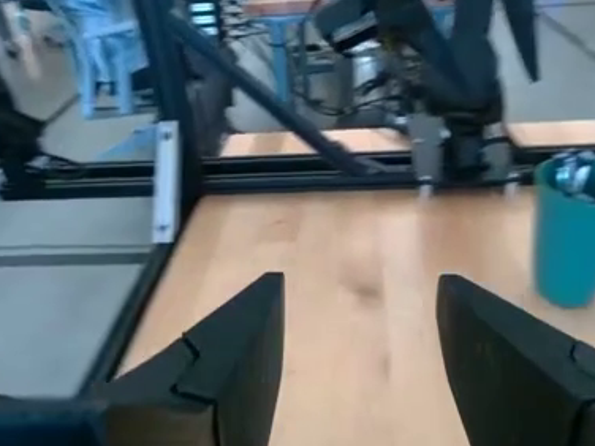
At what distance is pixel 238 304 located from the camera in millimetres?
89

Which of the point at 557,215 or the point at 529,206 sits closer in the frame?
the point at 557,215

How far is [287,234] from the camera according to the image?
0.607 m

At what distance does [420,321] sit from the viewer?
47.1 centimetres

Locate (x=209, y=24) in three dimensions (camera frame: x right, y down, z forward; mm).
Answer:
(-323, -737, 1899)

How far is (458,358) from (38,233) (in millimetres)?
2409

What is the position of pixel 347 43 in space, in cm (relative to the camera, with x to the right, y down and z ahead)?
(3.4, -12.3, 34.8)

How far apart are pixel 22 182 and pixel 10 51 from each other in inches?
175.26

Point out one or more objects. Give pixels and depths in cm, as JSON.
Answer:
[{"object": "teal cup", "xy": [586, 249], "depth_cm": 42.0}]

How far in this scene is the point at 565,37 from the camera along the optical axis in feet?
12.610

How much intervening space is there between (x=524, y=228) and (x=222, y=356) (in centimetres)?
56.8

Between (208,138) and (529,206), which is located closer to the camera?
(529,206)

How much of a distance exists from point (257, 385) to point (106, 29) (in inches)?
78.24

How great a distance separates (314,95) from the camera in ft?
10.229

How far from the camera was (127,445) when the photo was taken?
0.039 meters

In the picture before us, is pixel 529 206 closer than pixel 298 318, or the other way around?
pixel 298 318

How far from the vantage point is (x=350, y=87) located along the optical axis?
9.473 ft

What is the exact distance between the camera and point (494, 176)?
637mm
